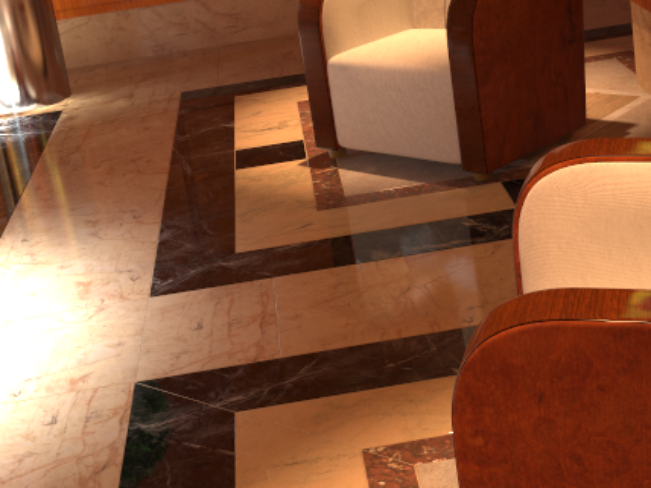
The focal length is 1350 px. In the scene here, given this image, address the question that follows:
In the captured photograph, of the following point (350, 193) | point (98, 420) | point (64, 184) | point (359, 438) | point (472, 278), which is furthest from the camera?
point (64, 184)

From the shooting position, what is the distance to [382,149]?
426 cm

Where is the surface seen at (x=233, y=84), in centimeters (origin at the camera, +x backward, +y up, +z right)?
(-571, 68, -39)

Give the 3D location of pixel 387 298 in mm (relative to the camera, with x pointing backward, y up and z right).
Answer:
(-3322, -133, 152)

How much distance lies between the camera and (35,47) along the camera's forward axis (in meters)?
5.73

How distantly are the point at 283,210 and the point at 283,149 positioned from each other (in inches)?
25.7

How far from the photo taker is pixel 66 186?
15.2ft

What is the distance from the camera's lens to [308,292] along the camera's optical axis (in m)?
3.43

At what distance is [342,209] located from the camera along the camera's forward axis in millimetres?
3996

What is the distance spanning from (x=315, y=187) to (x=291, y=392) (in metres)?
1.39

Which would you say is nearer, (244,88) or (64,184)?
(64,184)

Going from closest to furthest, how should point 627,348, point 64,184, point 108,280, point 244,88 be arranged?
point 627,348
point 108,280
point 64,184
point 244,88

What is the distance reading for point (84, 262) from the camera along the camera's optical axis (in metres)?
3.89

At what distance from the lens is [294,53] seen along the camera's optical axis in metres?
6.11

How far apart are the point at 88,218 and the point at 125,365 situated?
1.18 m

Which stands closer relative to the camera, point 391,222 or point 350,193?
point 391,222

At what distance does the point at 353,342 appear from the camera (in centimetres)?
311

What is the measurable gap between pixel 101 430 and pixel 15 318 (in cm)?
77

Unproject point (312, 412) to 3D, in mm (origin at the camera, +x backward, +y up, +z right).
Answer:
(-2825, -347, -26)

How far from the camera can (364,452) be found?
2.64 meters

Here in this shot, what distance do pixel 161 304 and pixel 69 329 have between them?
0.79ft

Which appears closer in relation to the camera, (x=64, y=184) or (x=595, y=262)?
(x=595, y=262)

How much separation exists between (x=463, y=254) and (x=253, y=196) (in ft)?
3.08
